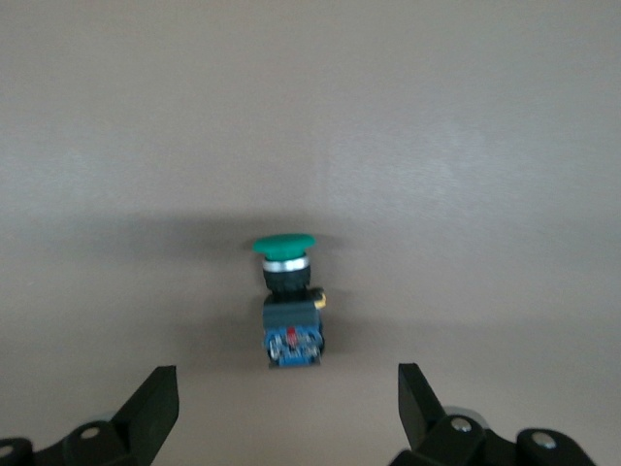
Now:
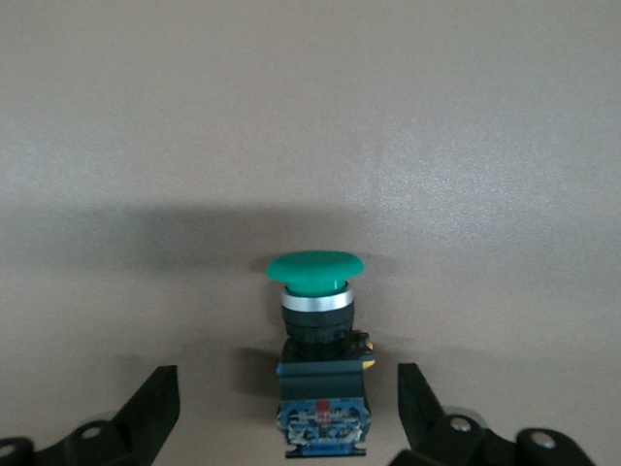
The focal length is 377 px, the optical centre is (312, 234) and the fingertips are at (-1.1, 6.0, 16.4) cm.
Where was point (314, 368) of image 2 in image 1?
[284, 307]
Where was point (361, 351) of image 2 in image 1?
[315, 297]
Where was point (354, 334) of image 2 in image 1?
[313, 288]
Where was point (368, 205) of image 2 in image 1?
[320, 201]
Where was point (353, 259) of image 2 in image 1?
[309, 237]
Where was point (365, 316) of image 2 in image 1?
[321, 276]
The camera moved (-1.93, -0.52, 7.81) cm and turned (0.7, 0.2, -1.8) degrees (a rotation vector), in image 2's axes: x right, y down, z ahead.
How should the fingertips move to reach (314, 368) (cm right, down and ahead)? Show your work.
Same point in image 1: (284, 307)
Lens distortion: small
With the camera's turn undone = (284, 307) rotated by (-0.7, -0.2, 1.8) degrees = (280, 311)
Disparity in y = 311 - 368 = -57 px
Pixels from centre = 311 - 234 = 77 px
Depth = (focal length × move down - pixels from centre × move ahead) / disparity = (377 × (-0.52) - 77 × 7.81) / (-57) = (-196.04 - 601.37) / (-57) = -797.41 / (-57) = 14.0 cm
Right of the camera = (x - centre x) × depth / focal length = (314 - 312) × 14.0 / 377 = 0.1 cm
Down from the camera = (y - centre y) × depth / focal length = (368 - 234) × 14.0 / 377 = 5.0 cm
Offset = (right, down, depth) - fingertips = (0.1, 5.0, 14.0) - (-1.1, 6.0, 16.4) = (1.2, -1.0, -2.4) cm
Between the fingers? maybe
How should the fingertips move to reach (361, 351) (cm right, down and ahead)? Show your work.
Same point in image 1: (315, 297)
Lens distortion: small
With the camera's turn undone = (315, 297) rotated by (-0.7, -0.2, 1.8) degrees = (312, 302)
Disparity in x = 312 - 361 = -49 px
Pixels from centre = 312 - 312 = 0 px
Depth = (focal length × move right - pixels from centre × move ahead) / disparity = (377 × (-1.93) - 0 × 7.81) / (-49) = (-727.61 - 0) / (-49) = -727.61 / (-49) = 14.8 cm
Right of the camera = (x - centre x) × depth / focal length = (361 - 312) × 14.8 / 377 = 1.9 cm
Down from the camera = (y - centre y) × depth / focal length = (351 - 234) × 14.8 / 377 = 4.6 cm
Offset = (right, down, depth) - fingertips = (1.9, 4.6, 14.8) - (-1.1, 6.0, 16.4) = (3.0, -1.4, -1.6) cm
Between the fingers? maybe
